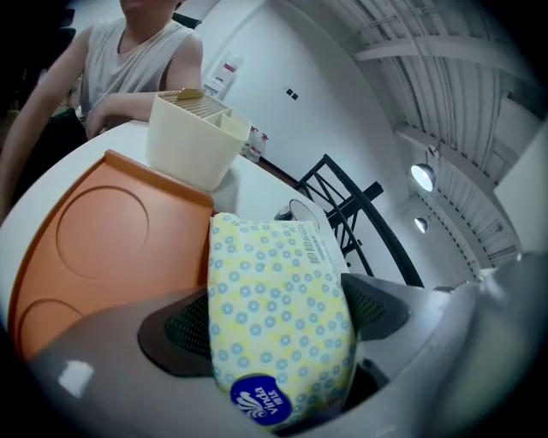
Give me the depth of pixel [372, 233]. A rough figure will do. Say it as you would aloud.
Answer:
Three hundred four centimetres.
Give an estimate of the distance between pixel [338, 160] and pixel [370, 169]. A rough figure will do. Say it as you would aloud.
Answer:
Ninety centimetres.
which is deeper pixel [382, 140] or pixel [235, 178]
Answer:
Pixel [382, 140].
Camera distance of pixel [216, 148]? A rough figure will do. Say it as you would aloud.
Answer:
Fifteen centimetres.
